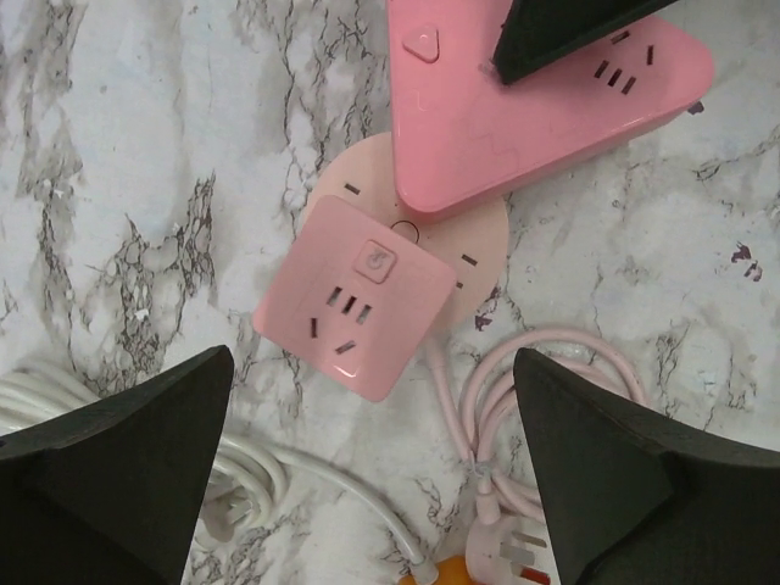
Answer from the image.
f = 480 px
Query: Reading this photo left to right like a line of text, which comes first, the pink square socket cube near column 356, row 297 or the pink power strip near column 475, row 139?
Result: the pink square socket cube
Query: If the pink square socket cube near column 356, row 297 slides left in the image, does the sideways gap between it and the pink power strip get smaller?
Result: no
